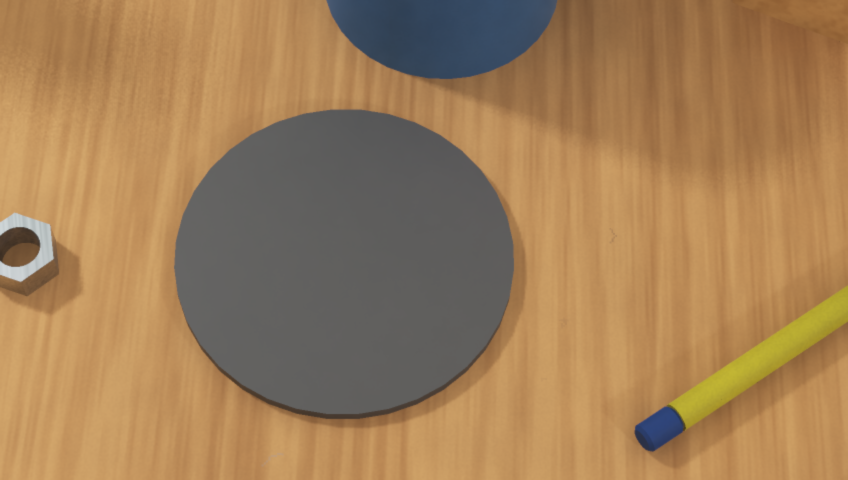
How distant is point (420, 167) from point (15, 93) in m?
0.126

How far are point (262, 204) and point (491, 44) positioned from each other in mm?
84

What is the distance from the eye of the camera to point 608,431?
47.5cm

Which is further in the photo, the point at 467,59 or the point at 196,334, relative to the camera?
the point at 467,59

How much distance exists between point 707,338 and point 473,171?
0.276 ft

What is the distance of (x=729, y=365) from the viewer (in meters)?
0.477

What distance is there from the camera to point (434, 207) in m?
0.500

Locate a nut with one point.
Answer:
[39,266]

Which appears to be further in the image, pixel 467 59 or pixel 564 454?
pixel 467 59

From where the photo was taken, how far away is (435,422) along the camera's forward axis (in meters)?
0.475

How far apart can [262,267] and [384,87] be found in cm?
7.2

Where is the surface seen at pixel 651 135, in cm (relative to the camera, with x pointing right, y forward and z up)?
(6.9, 51.8, 3.2)

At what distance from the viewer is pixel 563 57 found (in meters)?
0.530

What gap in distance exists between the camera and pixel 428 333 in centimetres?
48.2

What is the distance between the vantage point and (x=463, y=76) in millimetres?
525

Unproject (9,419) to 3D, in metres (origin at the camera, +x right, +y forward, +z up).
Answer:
(-0.115, 0.472, -0.050)

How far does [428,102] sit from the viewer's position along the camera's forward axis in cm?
52.1
